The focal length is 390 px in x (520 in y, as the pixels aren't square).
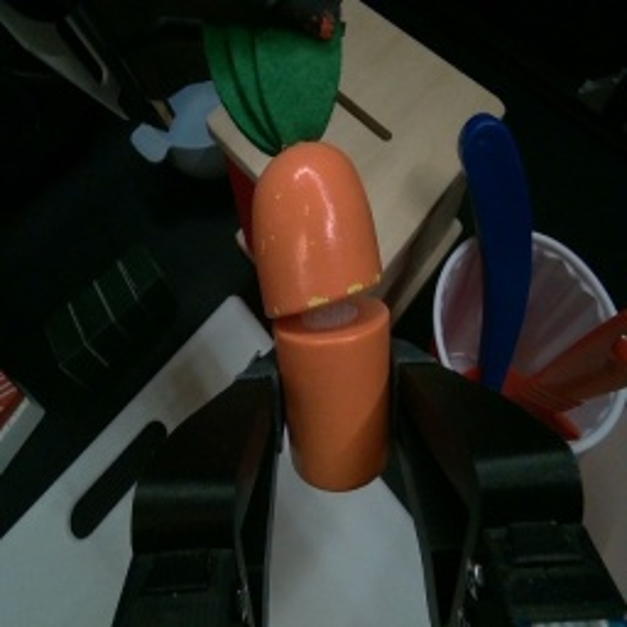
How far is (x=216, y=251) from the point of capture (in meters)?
0.36

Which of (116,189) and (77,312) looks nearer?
(77,312)

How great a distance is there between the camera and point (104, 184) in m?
0.40

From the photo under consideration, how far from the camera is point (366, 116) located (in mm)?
260

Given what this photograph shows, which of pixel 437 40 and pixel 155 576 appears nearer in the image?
pixel 155 576

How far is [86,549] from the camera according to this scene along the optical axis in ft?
0.89

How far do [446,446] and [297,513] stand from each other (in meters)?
0.21

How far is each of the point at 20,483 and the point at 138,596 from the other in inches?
11.99

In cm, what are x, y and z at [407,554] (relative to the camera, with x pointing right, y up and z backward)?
(6.4, -12.3, -26.0)

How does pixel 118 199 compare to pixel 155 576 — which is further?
pixel 118 199

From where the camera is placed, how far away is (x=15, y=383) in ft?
0.98

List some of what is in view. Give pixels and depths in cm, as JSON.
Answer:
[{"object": "orange carrot", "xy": [326, 295], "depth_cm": 9.7}]

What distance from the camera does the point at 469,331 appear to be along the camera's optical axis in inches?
11.04

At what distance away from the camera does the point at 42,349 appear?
0.33 m

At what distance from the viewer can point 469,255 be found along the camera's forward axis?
0.736 ft

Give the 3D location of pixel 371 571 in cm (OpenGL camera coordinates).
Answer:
(3.9, -13.0, -25.7)

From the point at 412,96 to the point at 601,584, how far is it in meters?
0.24

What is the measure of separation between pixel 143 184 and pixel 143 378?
16.4cm
